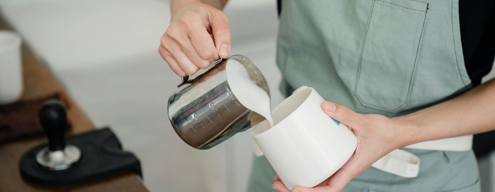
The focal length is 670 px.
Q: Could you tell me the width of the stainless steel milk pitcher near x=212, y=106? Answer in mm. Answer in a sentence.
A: The breadth of the stainless steel milk pitcher near x=212, y=106 is about 83mm.
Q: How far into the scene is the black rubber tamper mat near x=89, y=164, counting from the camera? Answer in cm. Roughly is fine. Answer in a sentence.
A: The distance from the camera to the black rubber tamper mat near x=89, y=164 is 89cm.
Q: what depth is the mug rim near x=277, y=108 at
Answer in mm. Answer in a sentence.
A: From the viewpoint of this photo, the mug rim near x=277, y=108 is 813mm away.
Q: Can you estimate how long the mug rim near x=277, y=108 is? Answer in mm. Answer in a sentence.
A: Taking its longest dimension, the mug rim near x=277, y=108 measures about 91mm.
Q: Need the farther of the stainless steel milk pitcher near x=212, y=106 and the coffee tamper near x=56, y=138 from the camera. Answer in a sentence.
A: Between the stainless steel milk pitcher near x=212, y=106 and the coffee tamper near x=56, y=138, the greater distance from the camera belongs to the coffee tamper.
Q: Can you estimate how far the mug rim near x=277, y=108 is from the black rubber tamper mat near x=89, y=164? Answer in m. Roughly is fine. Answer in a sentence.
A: As the crow flies, the black rubber tamper mat near x=89, y=164 to the mug rim near x=277, y=108 is 0.27m.
